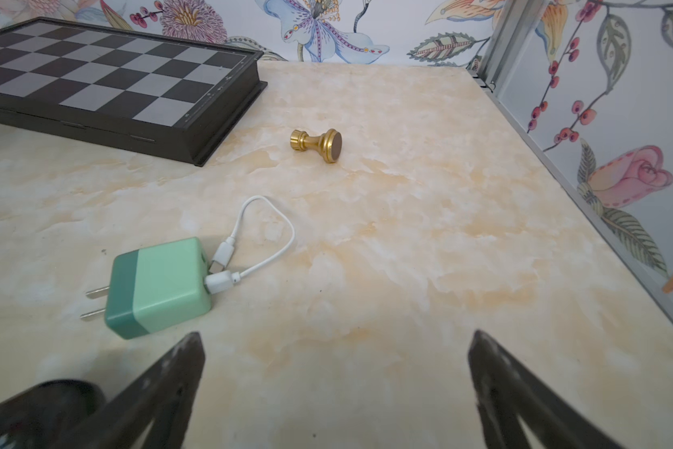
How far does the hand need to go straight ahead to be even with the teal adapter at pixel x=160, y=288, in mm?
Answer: Around 49 millimetres to go.
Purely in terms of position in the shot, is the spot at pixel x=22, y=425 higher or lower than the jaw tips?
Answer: The spot at pixel x=22, y=425 is lower in the shot.
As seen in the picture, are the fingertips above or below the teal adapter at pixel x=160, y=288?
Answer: In the picture, the fingertips are below the teal adapter at pixel x=160, y=288.
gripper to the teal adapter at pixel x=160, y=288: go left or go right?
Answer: Should be left.
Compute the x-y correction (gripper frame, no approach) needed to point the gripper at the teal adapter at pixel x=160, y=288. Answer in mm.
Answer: It's 97 millimetres left and 21 millimetres down.
